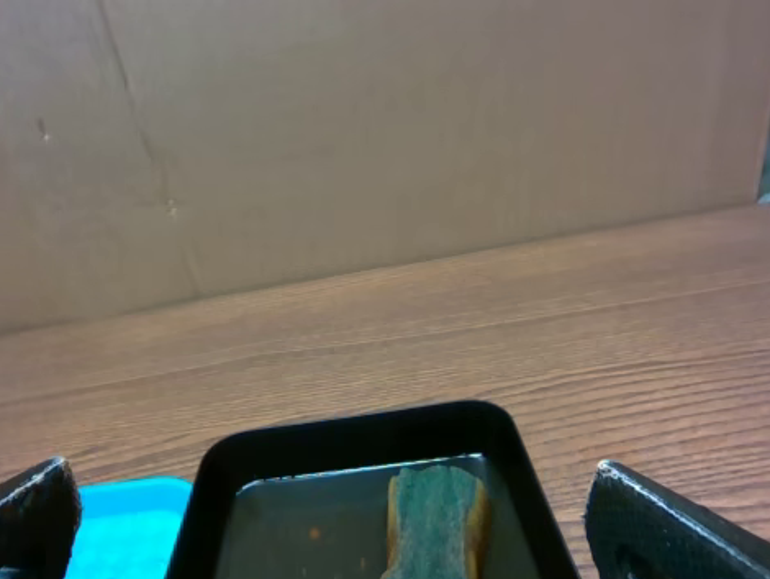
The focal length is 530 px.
Is the black tray at column 285, row 515 located on the left relative to the gripper in this image? Write 1 for yes and 0 for no.
Answer:
1
From the tips of the fingers, how far forward along the approach axis is the black tray at column 285, row 515? Tell me briefly.
Answer:
I'd say 0.17 m.
